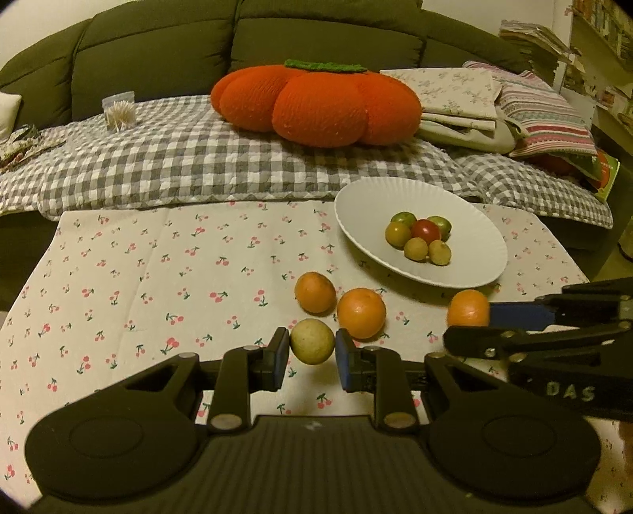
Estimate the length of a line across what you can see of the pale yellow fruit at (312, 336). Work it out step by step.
Real size ~ 2.6 cm
Endpoints: (311, 318), (314, 365)
Apparent size = sqrt((314 - 311)**2 + (365 - 318)**2) = 47 px
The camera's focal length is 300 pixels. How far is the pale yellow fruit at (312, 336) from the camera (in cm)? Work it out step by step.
Distance = focal length * real size / apparent size = 300 * 2.6 / 47 = 16.6 cm
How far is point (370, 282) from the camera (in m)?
0.291
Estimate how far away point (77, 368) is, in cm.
18.5
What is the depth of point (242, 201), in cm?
37.3
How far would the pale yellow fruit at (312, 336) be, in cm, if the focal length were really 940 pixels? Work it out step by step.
Distance = focal length * real size / apparent size = 940 * 2.6 / 47 = 52.0 cm
